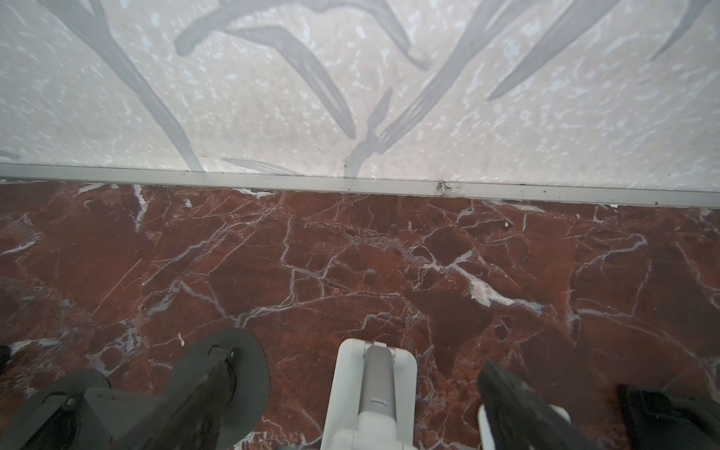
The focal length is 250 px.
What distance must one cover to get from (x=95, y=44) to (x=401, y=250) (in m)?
0.323

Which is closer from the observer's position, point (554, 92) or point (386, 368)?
point (386, 368)

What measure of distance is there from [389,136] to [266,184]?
6.41 inches

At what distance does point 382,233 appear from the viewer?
27.2 cm

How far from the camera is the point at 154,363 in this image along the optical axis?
22.0 centimetres

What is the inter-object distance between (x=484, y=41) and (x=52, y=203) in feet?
1.583

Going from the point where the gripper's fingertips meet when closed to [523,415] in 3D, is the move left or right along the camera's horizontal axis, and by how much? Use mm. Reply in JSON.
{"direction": "right", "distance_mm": 48}

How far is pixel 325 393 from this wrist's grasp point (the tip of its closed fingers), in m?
0.137

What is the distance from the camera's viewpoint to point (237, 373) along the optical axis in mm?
213

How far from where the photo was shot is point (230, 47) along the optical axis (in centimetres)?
21.3

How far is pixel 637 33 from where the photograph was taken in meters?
0.189

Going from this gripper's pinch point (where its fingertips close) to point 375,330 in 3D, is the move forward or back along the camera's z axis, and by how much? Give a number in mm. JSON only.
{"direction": "forward", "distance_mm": 133}

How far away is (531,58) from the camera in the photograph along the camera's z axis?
0.207 metres

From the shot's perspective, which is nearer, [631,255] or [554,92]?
[554,92]

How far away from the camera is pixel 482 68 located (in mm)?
216

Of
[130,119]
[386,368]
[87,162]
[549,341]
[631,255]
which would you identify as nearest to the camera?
[386,368]

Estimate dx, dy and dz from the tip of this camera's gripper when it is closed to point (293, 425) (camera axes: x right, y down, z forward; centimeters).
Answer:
(-4.7, 9.4, 10.3)

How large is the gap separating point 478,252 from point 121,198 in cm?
40.9

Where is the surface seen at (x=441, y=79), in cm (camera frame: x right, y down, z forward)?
(8.0, -12.2, 22.5)

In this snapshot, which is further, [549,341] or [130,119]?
[130,119]

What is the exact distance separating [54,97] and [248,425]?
35.9 centimetres

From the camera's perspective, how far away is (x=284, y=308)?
0.239m

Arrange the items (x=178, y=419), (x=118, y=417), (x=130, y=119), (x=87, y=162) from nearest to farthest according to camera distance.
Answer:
(x=178, y=419)
(x=118, y=417)
(x=130, y=119)
(x=87, y=162)

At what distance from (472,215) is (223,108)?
28.5cm

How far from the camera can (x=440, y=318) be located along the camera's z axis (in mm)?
232

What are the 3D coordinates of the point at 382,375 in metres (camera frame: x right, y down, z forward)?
(0.020, 0.092, 0.168)

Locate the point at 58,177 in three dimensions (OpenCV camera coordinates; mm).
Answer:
(-373, -59, 321)
